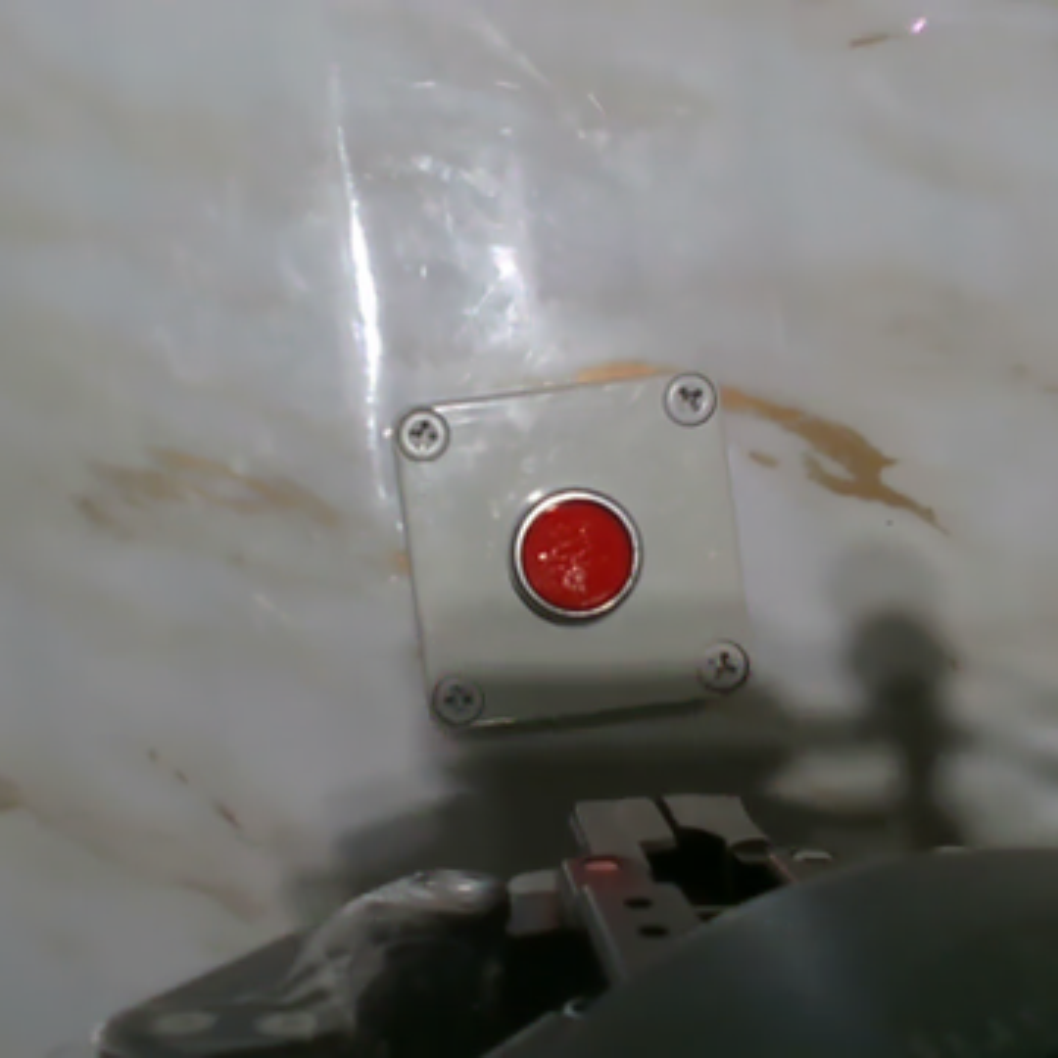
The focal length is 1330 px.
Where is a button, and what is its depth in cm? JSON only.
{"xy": [580, 553], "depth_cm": 28.9}
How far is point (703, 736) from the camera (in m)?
0.381
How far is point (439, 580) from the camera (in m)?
0.295
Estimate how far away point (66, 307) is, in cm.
37.7
